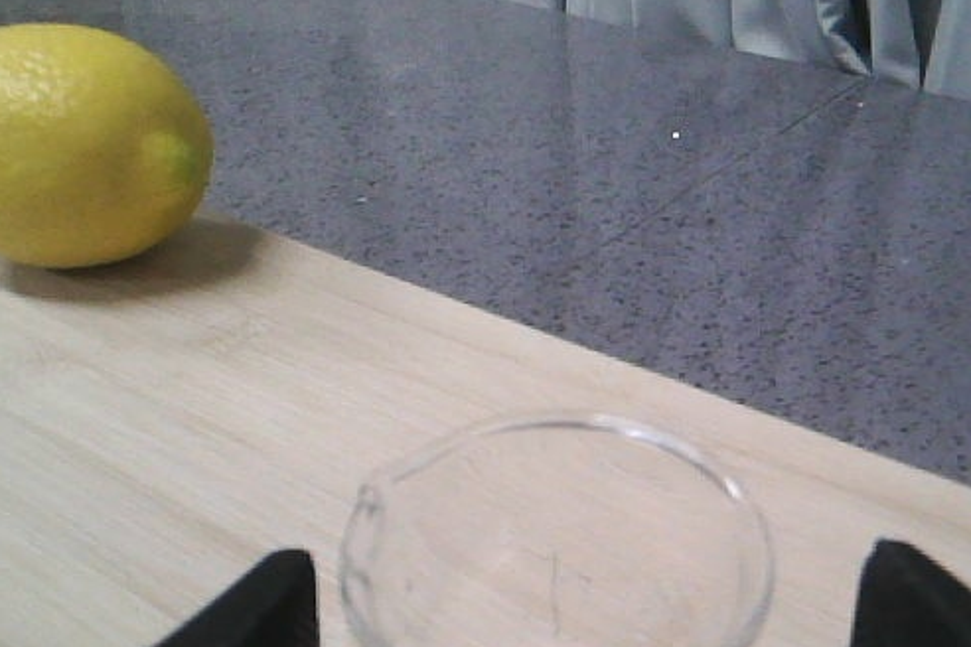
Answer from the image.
The in-plane displacement between the gripper axis and the lemon amounts to 12.5 centimetres left and 3.4 centimetres up.
Along the tool axis, the lemon sits beyond the tool tip by 14.6 centimetres.
